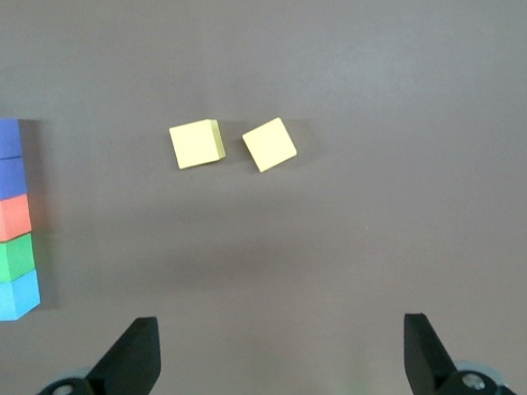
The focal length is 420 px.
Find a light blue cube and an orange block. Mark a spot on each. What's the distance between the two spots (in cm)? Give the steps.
Light blue cube: pixel (4, 301), depth ≈ 63.3 cm
Orange block: pixel (0, 220), depth ≈ 62.0 cm
Difference across the image ≈ 12.5 cm
Depth difference = 63.3 − 62.0 = 1.3 cm
Total distance = √(difference across the image² + depth difference²) = √(12.5² + 1.3²) = 12.6 cm
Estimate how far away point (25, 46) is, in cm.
64.8
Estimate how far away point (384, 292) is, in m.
0.706
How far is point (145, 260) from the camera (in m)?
0.690
